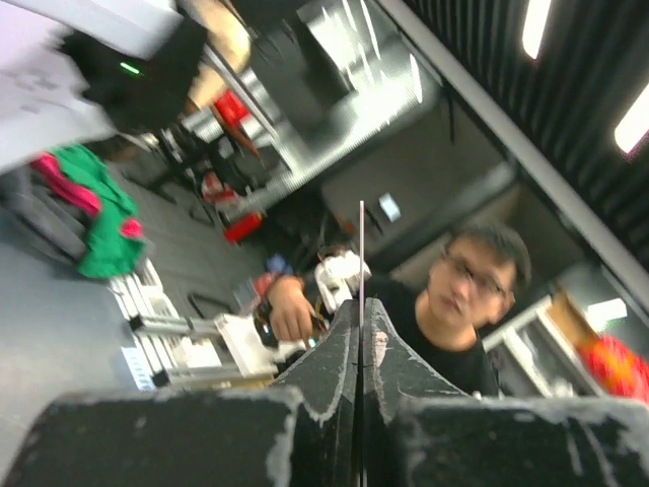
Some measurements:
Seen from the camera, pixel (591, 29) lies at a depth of 2285 millimetres.
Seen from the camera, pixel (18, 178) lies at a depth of 699 millimetres.
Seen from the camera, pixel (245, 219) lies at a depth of 3980 millimetres.
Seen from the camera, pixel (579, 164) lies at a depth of 3036 millimetres.
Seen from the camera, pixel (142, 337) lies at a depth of 788 millimetres.
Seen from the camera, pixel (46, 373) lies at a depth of 584 millimetres.
